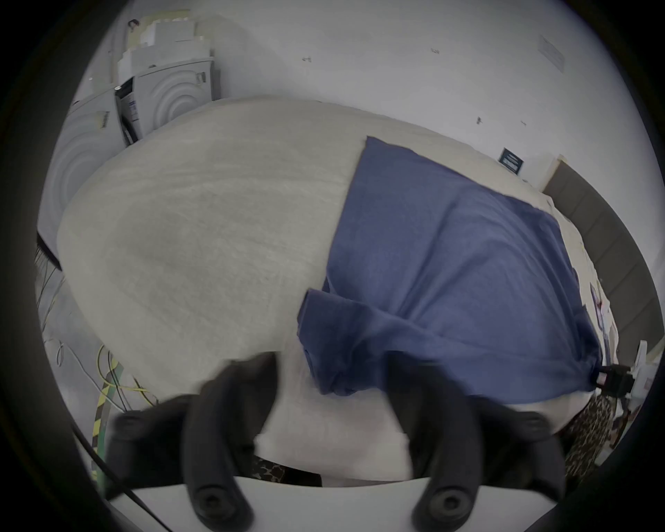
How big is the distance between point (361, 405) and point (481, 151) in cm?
131.5

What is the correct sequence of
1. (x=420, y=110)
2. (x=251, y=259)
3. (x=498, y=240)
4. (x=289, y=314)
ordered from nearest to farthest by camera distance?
(x=289, y=314)
(x=251, y=259)
(x=498, y=240)
(x=420, y=110)

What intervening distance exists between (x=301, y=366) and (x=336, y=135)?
1.438 ft

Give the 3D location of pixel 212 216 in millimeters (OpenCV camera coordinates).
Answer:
(-136, -57, 190)

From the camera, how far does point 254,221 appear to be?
0.628ft

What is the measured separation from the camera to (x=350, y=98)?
0.805m

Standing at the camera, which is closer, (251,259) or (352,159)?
(251,259)

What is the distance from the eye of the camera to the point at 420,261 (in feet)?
0.616

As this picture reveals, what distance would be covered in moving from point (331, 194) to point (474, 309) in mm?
210

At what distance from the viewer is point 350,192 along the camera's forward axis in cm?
23.9

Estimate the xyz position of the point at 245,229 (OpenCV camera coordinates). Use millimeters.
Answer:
(-88, -38, 184)

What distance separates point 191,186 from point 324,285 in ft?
0.791

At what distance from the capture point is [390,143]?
0.396m

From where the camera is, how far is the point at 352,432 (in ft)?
0.330

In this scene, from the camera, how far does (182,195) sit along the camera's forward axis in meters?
0.206

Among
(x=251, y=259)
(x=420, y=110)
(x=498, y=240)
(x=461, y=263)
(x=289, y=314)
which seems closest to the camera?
(x=289, y=314)

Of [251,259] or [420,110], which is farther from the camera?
[420,110]

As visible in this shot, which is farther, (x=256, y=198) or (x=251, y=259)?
(x=256, y=198)

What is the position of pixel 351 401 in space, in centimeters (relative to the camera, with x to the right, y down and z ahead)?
(1.3, 9.3, 11.3)

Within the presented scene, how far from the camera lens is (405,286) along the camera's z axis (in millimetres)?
168

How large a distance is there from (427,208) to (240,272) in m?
0.247

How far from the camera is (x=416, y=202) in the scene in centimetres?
25.1

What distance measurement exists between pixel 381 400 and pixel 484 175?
0.650 meters
